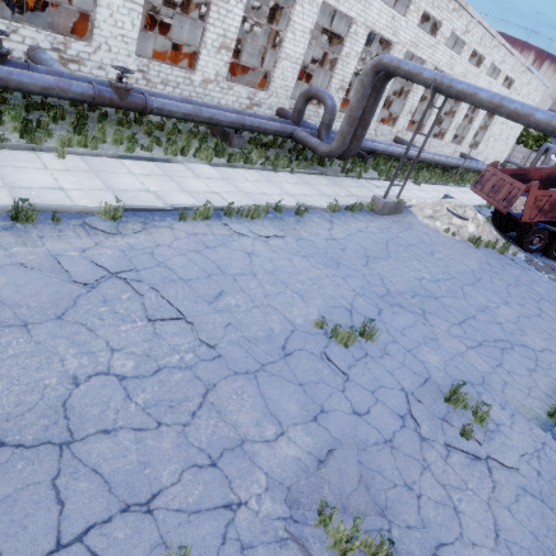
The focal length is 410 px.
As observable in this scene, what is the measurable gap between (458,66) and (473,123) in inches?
357

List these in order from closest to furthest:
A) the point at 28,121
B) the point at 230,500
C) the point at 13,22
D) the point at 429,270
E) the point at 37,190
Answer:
the point at 230,500
the point at 37,190
the point at 28,121
the point at 429,270
the point at 13,22

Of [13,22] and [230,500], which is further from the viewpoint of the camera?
[13,22]

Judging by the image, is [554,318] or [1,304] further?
[554,318]

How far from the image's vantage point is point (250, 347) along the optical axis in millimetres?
6746

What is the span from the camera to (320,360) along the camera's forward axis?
704cm

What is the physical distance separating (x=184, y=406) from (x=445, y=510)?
11.8ft

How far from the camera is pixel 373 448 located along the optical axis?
5.81 meters

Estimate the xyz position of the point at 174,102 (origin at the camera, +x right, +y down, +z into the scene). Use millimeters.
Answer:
(-3563, -6107, 13998)

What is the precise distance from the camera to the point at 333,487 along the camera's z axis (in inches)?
198

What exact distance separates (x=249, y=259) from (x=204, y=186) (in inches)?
152

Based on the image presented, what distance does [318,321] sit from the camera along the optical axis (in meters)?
7.73

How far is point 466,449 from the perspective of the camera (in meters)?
6.27

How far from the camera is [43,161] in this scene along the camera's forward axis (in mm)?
9893

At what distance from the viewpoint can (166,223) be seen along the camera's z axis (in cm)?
929

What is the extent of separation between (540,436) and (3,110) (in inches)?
588

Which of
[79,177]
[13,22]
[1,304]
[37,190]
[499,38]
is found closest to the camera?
[1,304]

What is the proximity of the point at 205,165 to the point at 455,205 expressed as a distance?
11225mm

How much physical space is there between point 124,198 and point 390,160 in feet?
71.4

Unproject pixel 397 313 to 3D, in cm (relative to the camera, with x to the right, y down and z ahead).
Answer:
(278, 78, 933)

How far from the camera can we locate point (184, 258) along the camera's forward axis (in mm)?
8332

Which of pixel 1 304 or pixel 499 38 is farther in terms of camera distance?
pixel 499 38

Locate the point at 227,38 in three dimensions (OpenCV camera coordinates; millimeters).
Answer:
(-2282, -11022, 18187)
